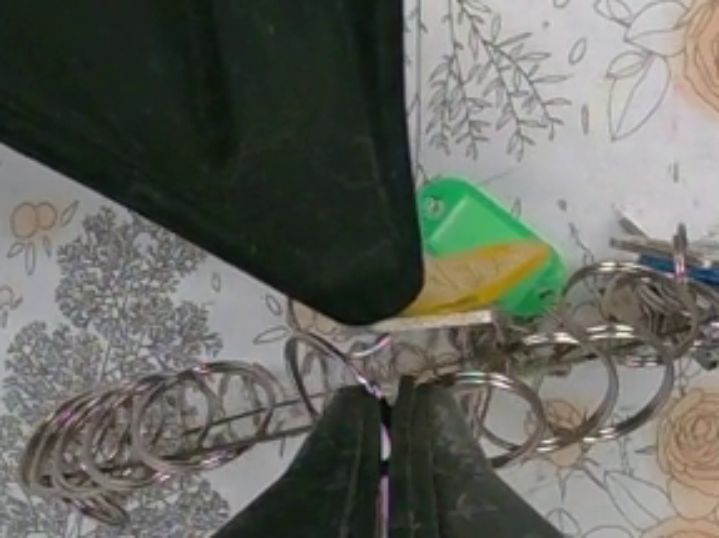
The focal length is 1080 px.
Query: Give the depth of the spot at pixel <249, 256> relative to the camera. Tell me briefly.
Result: It's 0.136 m away.
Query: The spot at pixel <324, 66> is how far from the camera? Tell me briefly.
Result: About 0.128 m from the camera.
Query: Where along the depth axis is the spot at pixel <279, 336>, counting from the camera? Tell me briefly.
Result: 0.320 m from the camera.
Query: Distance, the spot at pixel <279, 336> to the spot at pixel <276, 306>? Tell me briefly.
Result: It comes to 0.009 m.
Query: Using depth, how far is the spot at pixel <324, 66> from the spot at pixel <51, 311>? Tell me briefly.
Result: Looks like 0.235 m.
